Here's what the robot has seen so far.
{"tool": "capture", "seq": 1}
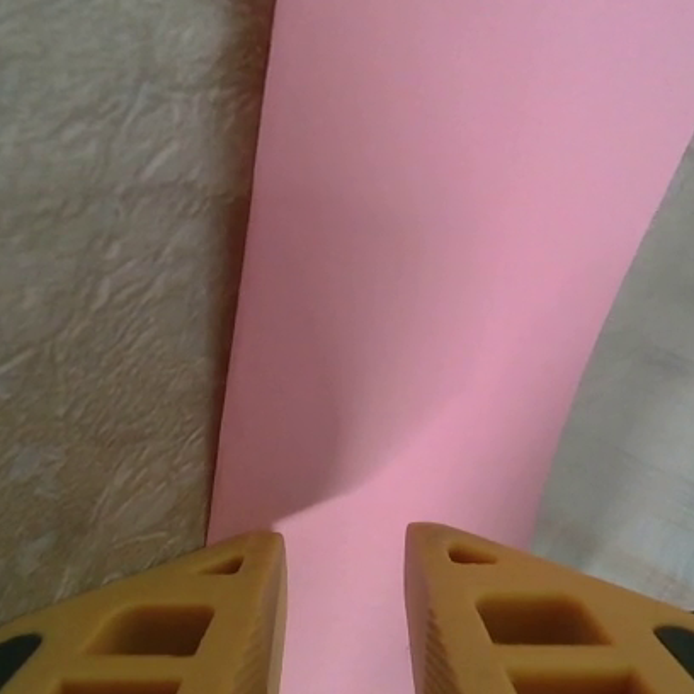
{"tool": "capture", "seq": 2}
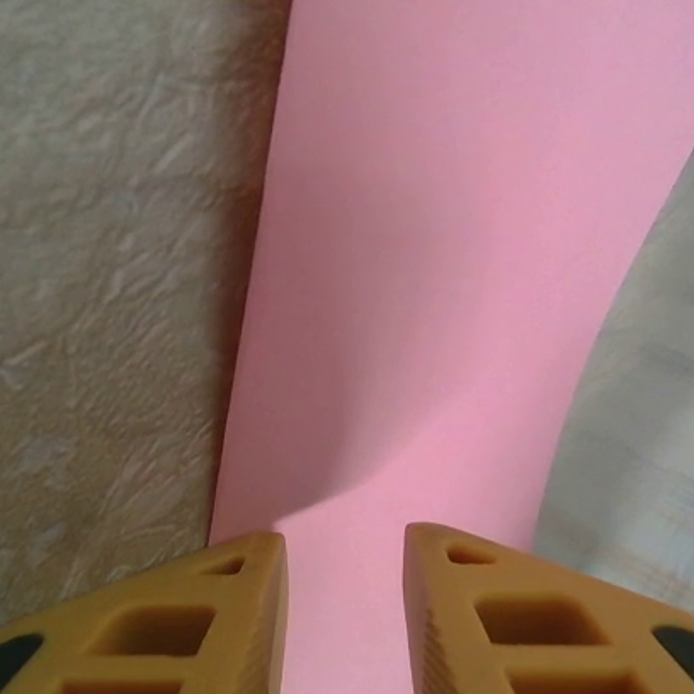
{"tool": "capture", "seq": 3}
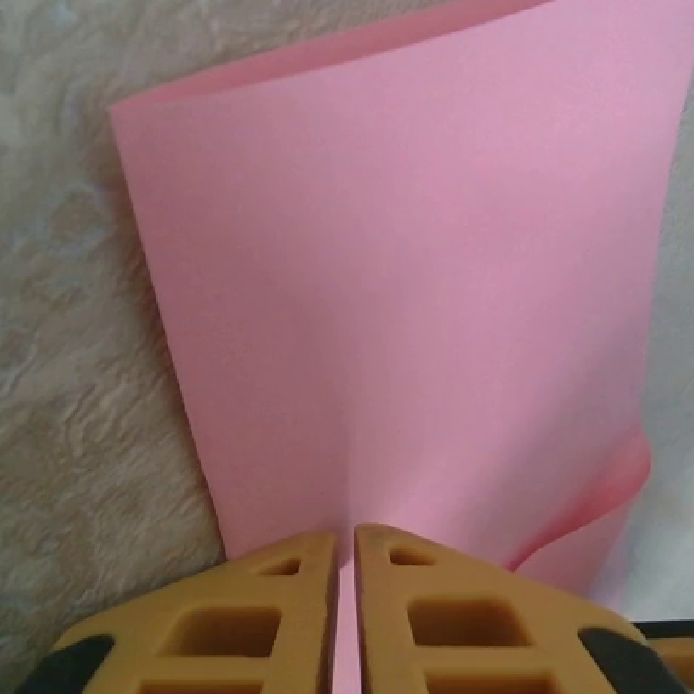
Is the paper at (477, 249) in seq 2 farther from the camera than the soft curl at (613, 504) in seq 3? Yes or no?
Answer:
no
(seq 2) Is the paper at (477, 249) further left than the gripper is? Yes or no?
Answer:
no
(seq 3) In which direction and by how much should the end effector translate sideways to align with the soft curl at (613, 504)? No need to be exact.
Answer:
right by 63 mm
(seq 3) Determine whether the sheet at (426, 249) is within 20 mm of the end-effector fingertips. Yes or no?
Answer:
no
